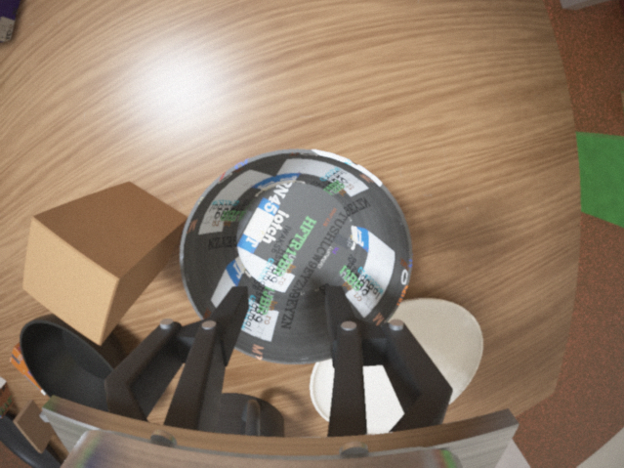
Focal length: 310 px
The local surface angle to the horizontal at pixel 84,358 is 0°.
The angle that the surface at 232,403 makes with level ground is 89°.
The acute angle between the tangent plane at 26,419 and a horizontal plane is 90°.
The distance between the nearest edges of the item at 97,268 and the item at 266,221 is 1.3 cm.
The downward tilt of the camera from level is 72°.
